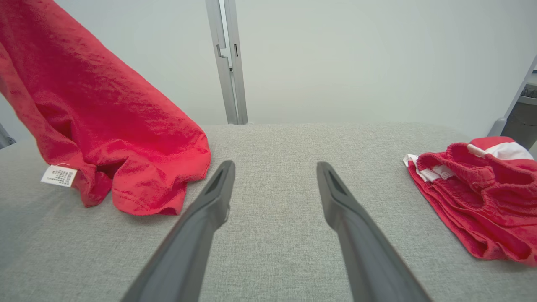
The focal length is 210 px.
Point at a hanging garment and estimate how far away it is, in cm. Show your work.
Location: (104, 126)
Endpoints: (44, 159), (125, 64)
Apparent size = √((125 - 44)² + (159 - 64)²) = 125 px
Actual size ≈ 14.2 cm
Depth = focal length · actual size / apparent size = 210 · 14.2 / 125 = 23.9 cm
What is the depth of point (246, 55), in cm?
65.0
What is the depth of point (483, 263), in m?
0.177
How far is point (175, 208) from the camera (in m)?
0.228
